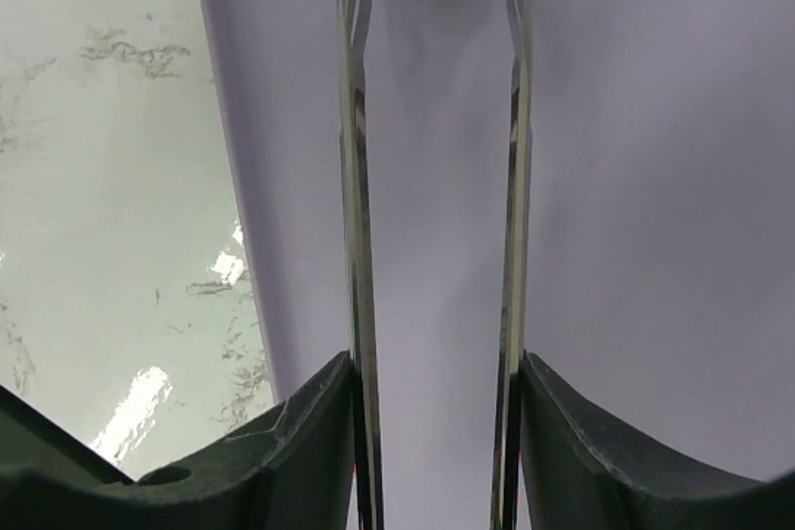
Q: Along the approach axis only, how far from the fingertips to the tray located at (721,259), in mm? Digits only.
A: 54
Q: Left/right offset of the tray located at (721,259) with respect to the end effector, in mm? Digits only. Count right as positive.
A: 99
